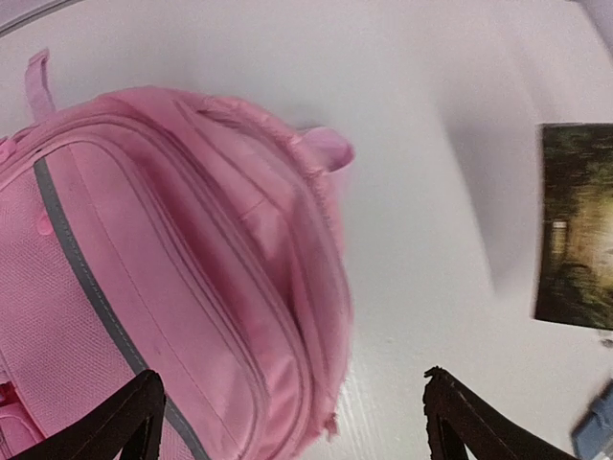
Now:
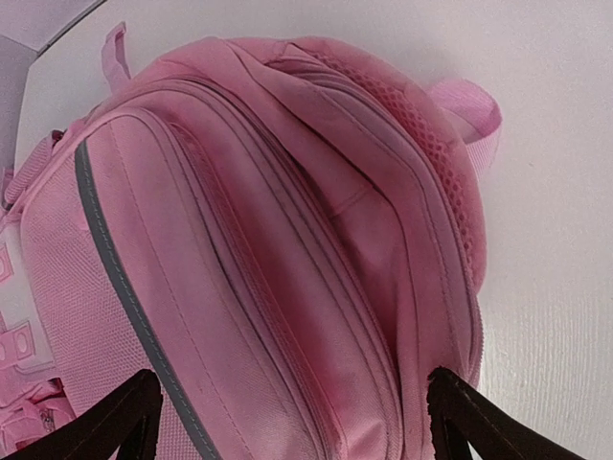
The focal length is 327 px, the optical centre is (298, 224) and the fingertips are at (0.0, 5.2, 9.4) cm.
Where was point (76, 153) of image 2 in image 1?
[35, 168]
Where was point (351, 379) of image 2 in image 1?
[266, 330]
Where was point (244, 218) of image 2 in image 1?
[180, 222]
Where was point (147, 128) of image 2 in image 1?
[106, 152]
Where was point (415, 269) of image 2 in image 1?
[304, 258]
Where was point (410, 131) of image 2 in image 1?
[294, 164]
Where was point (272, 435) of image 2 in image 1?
[220, 372]
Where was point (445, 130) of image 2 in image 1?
[316, 163]
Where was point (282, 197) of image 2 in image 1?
[209, 207]
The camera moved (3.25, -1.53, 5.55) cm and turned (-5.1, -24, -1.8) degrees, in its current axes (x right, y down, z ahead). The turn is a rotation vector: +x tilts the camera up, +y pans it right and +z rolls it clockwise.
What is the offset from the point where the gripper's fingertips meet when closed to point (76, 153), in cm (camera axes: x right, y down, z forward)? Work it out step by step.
In image 1: (35, 168)
Lens distortion: too large to triangulate
Estimated depth ≈ 14.3 cm
Right of the camera ≈ -11.8 cm
Down from the camera ≈ -3.7 cm
Offset = (right, down, depth) - fingertips = (-11.8, -3.7, 14.3) - (0.0, 5.2, 9.4) = (-11.8, -8.9, 4.9) cm
Between the fingers? no
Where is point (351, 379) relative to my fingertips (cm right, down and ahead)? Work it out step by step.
In image 1: (266, 330)
Lens distortion: too large to triangulate
Estimated depth ≈ 10.8 cm
Right of the camera ≈ 1.9 cm
Down from the camera ≈ 5.6 cm
Offset = (right, down, depth) - fingertips = (1.9, 5.6, 10.8) - (0.0, 5.2, 9.4) = (1.9, 0.4, 1.4) cm
Between the fingers? maybe
